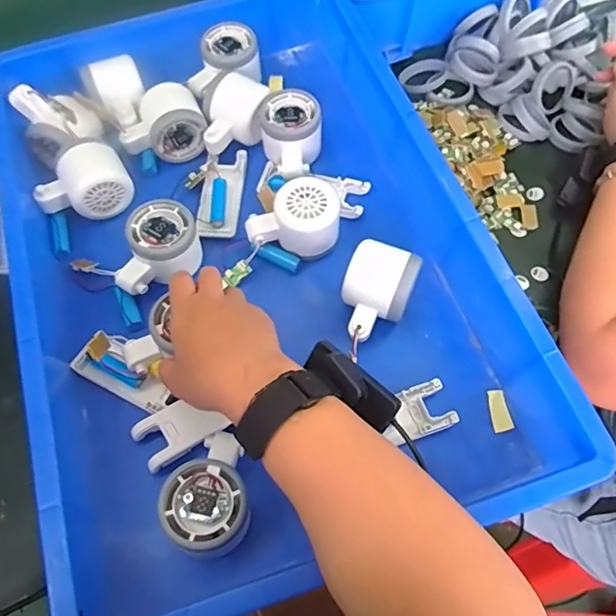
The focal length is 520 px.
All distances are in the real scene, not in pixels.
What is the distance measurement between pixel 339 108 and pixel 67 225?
11.98 inches

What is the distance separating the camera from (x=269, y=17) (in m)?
0.57

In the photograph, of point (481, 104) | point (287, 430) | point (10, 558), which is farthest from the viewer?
point (481, 104)

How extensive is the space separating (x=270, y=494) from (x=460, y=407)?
171 millimetres

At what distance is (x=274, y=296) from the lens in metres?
0.48

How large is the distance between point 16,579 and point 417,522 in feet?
0.93

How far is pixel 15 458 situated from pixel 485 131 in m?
0.57

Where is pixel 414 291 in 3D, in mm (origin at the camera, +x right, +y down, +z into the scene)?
(96, -14, 471)

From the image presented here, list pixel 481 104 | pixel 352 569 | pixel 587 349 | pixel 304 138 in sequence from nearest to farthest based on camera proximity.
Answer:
pixel 352 569 → pixel 587 349 → pixel 304 138 → pixel 481 104

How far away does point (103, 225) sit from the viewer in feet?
1.67

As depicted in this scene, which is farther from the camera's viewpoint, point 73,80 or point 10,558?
point 73,80

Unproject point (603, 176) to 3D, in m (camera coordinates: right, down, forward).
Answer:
(0.279, -0.124, 0.505)

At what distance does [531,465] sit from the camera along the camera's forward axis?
400 millimetres

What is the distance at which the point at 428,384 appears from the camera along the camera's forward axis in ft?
1.39

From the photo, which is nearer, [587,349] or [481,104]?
[587,349]

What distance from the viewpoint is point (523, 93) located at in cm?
62.8

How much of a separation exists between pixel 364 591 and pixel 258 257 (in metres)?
0.30

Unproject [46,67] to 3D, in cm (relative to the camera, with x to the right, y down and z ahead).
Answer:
(-26.5, -24.3, 53.8)

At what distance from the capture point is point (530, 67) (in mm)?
623

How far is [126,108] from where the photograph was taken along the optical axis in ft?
1.75

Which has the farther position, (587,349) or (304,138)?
(304,138)

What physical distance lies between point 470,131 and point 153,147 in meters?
0.35

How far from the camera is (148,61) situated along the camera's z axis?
0.57m
